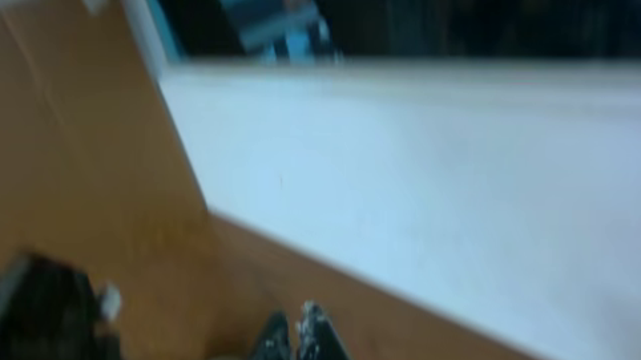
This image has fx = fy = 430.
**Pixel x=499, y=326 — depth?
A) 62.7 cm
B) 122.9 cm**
A) 62.7 cm

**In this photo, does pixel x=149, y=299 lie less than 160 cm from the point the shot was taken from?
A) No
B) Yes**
B) Yes

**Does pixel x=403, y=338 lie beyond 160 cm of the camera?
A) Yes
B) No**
B) No

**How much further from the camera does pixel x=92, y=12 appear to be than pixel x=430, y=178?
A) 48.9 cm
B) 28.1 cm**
B) 28.1 cm

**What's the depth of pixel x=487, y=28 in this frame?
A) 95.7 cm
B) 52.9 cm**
B) 52.9 cm

